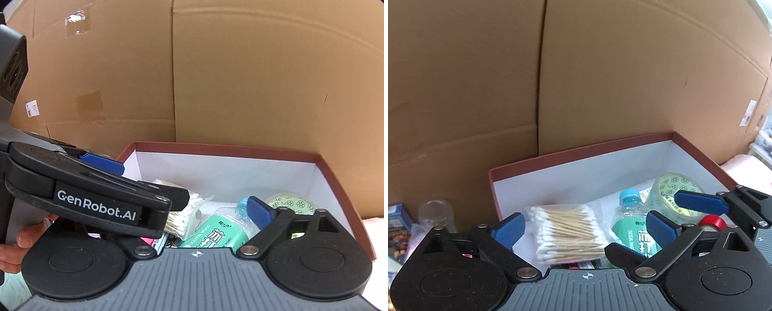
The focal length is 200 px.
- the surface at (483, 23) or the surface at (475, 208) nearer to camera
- The surface at (483, 23).
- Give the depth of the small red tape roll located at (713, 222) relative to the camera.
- 216 mm.
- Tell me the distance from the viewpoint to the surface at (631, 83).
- 225 mm.
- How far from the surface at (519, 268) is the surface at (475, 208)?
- 208 mm.
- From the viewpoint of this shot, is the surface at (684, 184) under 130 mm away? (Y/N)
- N.
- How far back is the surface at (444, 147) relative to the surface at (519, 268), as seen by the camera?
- 111 mm.
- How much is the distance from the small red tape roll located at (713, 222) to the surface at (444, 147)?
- 336 mm.
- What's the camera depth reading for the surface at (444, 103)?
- 149 mm.
